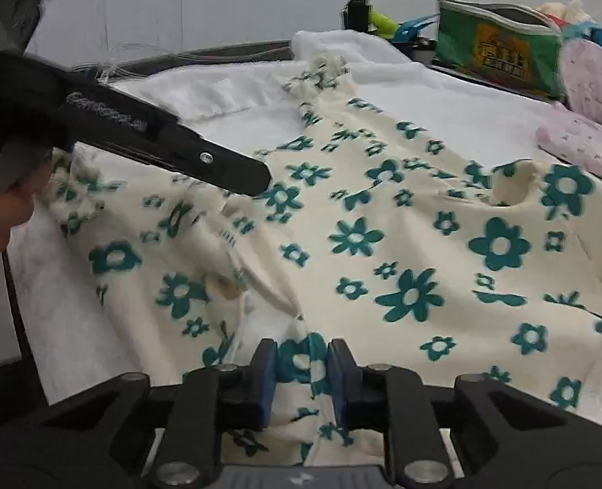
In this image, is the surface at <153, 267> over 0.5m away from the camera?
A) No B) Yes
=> A) No
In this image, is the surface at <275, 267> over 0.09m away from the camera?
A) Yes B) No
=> A) Yes
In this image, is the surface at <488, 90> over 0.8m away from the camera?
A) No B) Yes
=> A) No
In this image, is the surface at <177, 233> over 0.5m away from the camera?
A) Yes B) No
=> B) No
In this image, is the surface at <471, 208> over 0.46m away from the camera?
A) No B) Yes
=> A) No
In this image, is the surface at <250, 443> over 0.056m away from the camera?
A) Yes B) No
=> A) Yes
